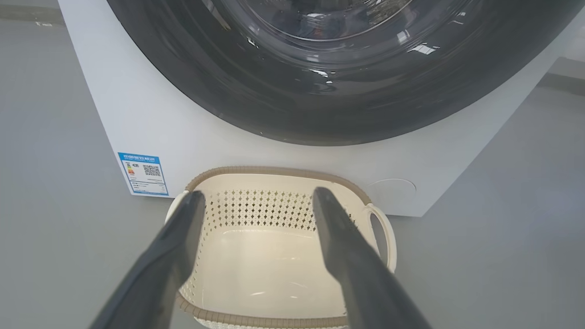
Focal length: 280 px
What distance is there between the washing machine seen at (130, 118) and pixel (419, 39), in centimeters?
37 centimeters
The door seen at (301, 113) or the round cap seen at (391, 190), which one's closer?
The door
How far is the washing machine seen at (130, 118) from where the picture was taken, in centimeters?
36 centimeters
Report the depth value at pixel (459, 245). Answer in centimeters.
56 centimeters
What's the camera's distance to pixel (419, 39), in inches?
12 inches
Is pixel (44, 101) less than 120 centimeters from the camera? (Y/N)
Y
